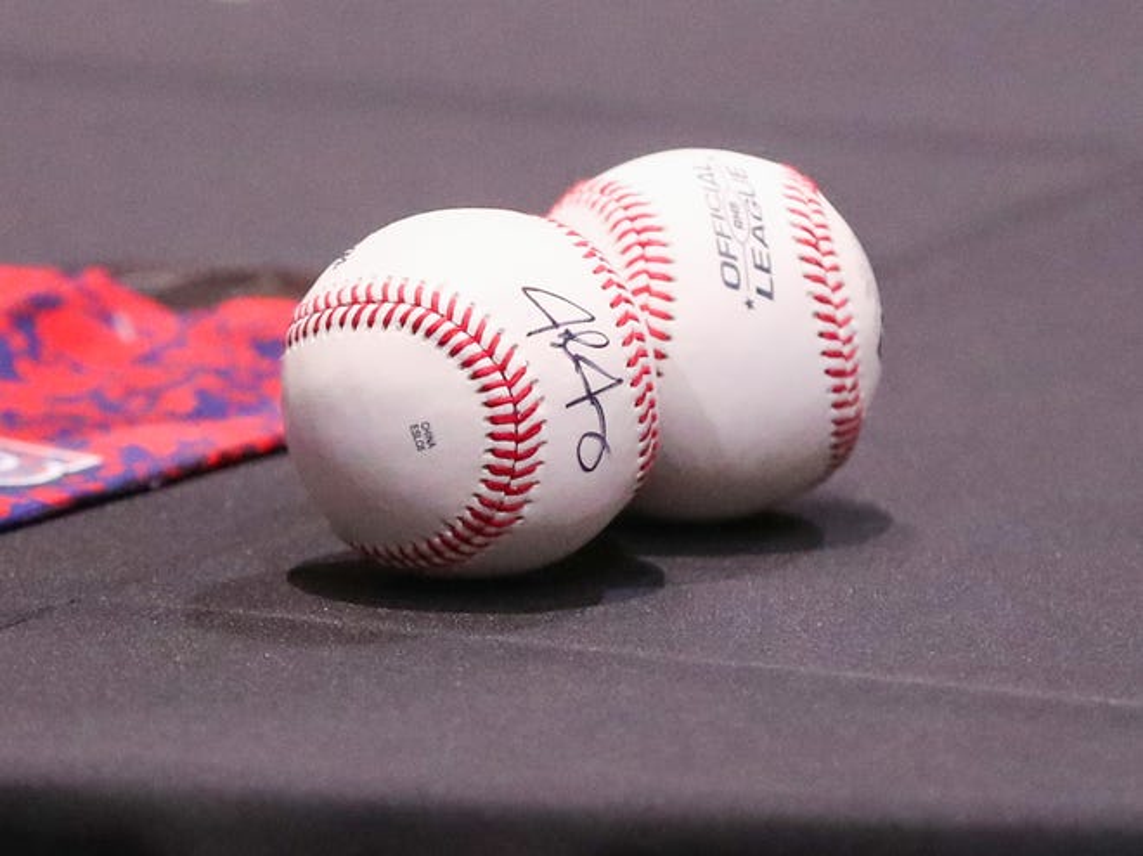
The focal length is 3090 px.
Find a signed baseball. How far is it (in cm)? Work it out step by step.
Pixel: (470, 392)
Edge pixels: (283, 399), (653, 385)
Size in the image = √((653 − 283)² + (399 − 385)²) = 370 px
Actual size ≈ 7.4 cm
Distance = focal length × actual size ÷ size in the image = 3090 × 7.4 ÷ 370 = 61.8 cm
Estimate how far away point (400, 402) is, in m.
0.609
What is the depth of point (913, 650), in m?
0.603
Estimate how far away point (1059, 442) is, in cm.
78.0
